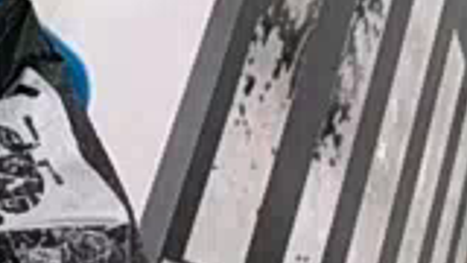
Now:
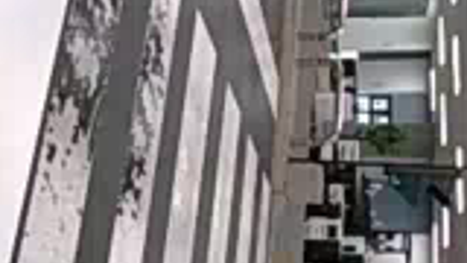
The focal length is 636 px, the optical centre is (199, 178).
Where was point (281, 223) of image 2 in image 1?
out of view
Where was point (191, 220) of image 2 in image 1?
[394, 175]
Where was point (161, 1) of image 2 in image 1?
out of view
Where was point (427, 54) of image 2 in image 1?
out of view
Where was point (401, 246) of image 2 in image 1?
out of view
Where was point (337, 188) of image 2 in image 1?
out of view
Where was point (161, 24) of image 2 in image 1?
out of view
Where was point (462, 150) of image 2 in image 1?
out of view
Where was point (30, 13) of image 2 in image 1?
out of view
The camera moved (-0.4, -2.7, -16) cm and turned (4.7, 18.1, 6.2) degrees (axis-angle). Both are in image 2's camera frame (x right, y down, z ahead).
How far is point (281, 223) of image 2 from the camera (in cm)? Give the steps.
In image 1: out of view, so can't triangulate
Depth ≈ 749.7 cm
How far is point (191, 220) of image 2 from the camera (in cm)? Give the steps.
In image 1: (394, 175)
Lens distortion: small
Corrected for the turn = (394, 175) rotated by (-4.7, -18.1, -6.2) degrees = (189, 217)
Parallax in y = 217 - 220 = -3 px, too small to triangulate
Depth ≈ 406.0 cm
